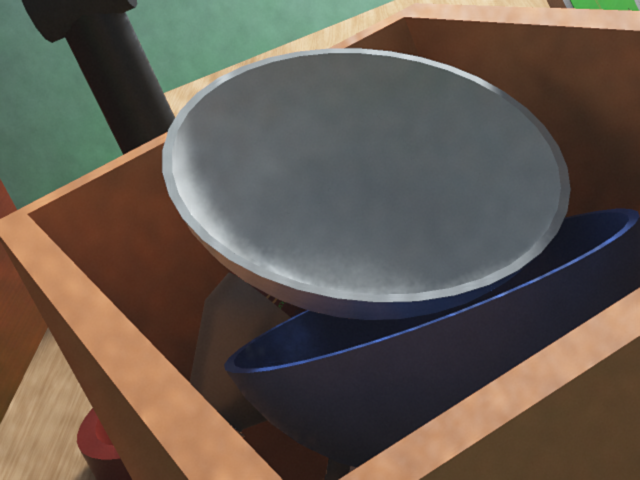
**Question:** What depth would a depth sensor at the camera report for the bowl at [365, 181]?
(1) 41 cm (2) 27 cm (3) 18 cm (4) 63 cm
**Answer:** 1

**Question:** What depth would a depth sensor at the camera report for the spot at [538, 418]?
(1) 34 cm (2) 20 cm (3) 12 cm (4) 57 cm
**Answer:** 2

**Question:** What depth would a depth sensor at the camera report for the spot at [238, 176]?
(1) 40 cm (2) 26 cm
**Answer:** 1

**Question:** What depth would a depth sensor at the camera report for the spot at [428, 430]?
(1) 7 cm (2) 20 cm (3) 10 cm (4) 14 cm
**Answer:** 2

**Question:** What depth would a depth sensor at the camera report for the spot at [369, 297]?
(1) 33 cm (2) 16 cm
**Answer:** 1

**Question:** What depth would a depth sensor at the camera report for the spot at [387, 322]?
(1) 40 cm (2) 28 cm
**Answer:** 1

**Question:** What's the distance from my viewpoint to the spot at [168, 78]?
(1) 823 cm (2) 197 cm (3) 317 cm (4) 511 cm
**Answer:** 3

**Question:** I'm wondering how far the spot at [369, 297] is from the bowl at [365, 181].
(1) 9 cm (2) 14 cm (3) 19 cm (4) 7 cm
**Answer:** 1

